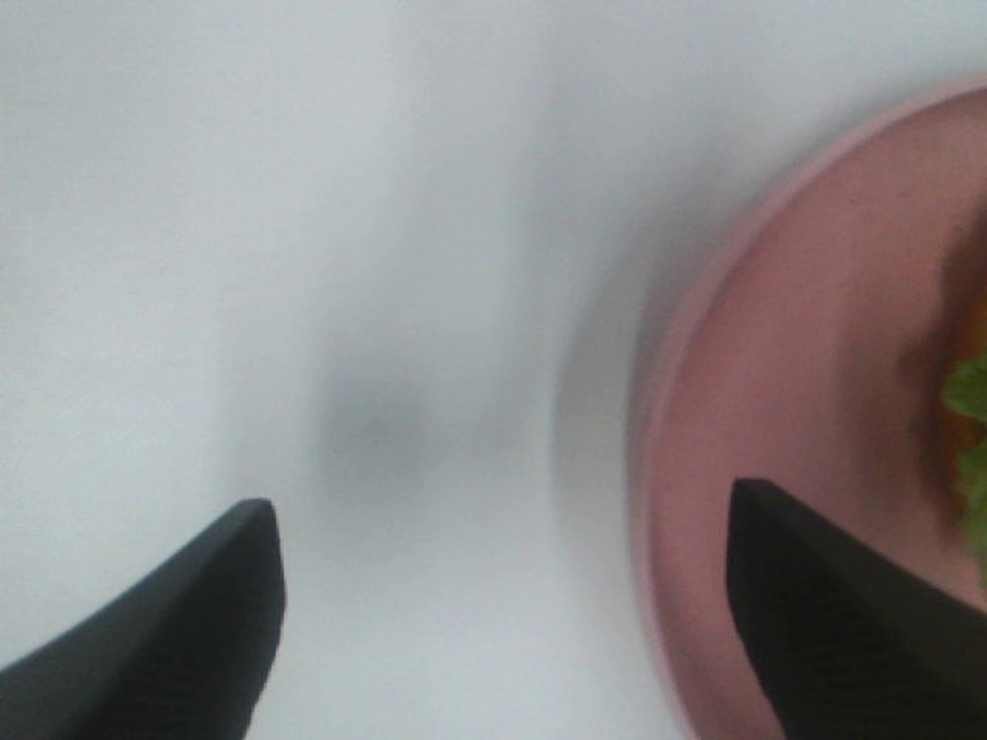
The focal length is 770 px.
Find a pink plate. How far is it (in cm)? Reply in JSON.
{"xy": [793, 373], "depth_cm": 18.8}
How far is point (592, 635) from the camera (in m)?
0.197
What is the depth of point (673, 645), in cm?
18.9
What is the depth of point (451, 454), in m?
0.183
